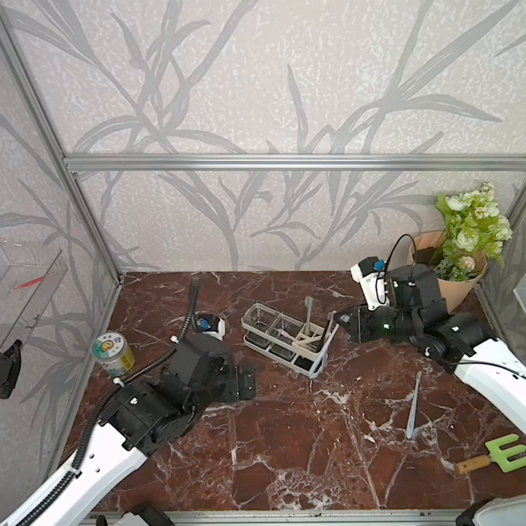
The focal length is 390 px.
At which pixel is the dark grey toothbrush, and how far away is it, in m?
(309, 300), 0.918 m
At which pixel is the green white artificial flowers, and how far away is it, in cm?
(477, 234), 93.5 cm
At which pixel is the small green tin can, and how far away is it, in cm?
(111, 351), 95.0 cm
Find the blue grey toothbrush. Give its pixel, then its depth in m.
(411, 425), 0.907 m
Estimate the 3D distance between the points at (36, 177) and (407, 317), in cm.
87.6
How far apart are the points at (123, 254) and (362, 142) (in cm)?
78.0
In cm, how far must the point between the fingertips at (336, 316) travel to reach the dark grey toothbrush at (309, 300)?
16.2
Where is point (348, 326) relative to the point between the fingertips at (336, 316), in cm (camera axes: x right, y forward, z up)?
1.7, -3.9, -1.9
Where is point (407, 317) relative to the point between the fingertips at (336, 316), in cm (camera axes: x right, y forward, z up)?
9.4, -14.8, 0.1
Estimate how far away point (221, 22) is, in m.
0.762
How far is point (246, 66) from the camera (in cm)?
81.9
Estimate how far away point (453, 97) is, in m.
0.867
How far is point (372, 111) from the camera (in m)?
0.896
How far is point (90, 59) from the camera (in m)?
0.802
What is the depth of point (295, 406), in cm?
94.9
